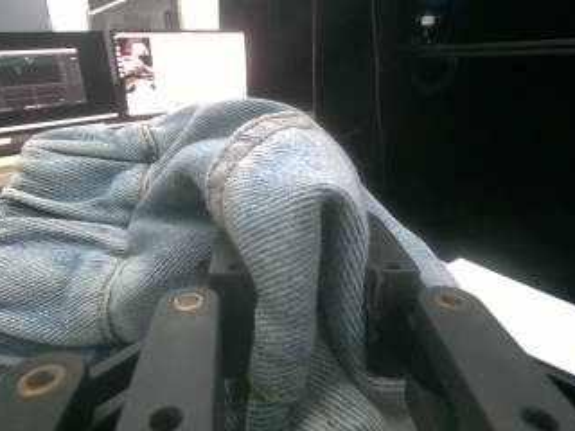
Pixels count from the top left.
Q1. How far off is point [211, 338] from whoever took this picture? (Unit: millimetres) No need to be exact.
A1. Close to 63 millimetres.

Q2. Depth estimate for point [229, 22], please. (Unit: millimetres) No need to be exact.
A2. About 2001 millimetres from the camera.

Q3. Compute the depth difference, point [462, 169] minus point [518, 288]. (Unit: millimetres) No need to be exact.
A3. Roughly 824 millimetres farther from the camera.

